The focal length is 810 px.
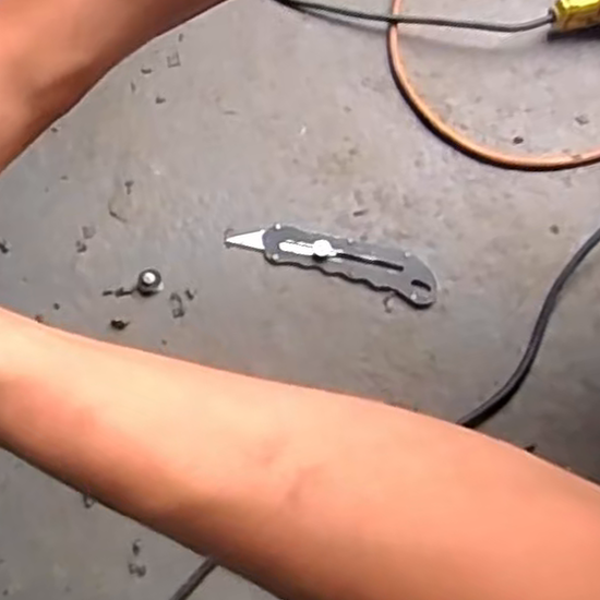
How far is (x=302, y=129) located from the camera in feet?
2.173

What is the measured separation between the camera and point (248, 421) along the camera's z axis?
0.260 meters

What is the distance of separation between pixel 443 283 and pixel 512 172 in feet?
0.376

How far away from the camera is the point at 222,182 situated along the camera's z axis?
2.100 feet

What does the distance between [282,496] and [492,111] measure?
1.674 ft

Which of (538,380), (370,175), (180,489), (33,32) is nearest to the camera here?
(180,489)

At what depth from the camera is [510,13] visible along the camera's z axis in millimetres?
720

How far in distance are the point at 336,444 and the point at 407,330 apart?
0.343 meters

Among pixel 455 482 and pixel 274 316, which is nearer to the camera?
pixel 455 482

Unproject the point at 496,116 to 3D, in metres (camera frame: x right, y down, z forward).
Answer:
(0.164, -0.154, 0.676)

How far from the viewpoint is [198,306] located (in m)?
0.601

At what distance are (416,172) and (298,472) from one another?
438 mm

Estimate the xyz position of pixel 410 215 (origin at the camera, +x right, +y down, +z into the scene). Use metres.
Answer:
(0.087, -0.067, 0.638)

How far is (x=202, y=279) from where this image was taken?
60.7 cm

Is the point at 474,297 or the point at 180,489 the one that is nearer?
the point at 180,489

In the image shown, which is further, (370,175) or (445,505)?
(370,175)

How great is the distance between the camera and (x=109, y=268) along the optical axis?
23.91 inches

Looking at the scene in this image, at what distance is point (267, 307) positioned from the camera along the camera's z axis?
0.605 meters

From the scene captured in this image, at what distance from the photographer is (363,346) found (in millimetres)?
591

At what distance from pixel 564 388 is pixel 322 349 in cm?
17.2

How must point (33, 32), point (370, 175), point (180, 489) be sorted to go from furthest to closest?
point (370, 175) > point (33, 32) > point (180, 489)

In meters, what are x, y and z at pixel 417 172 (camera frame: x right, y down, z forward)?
(0.094, -0.103, 0.652)
